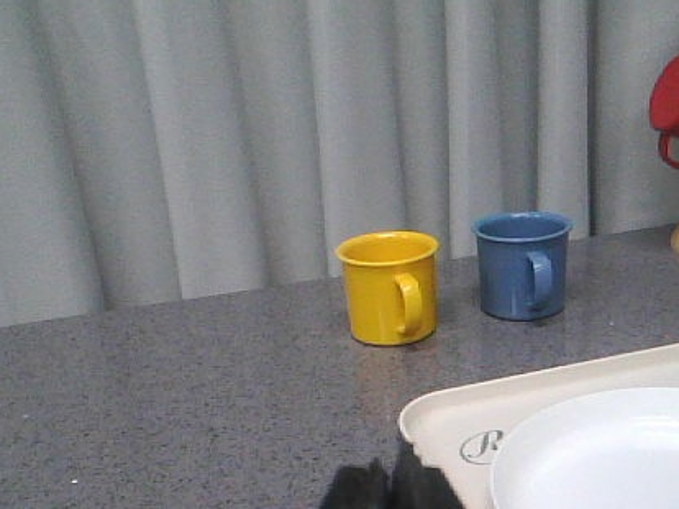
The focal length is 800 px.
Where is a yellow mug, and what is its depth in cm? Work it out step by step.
Location: (387, 284)
Edges: (346, 295), (437, 282)
Size in pixels = √((437 − 346)² + (295 − 282)²) = 92 px
True size ≈ 7.0 cm
Depth = focal length × true size / size in pixels = 800 × 7.0 / 92 = 60.9 cm
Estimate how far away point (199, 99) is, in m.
0.680
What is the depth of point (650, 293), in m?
0.671
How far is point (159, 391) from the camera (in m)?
0.567
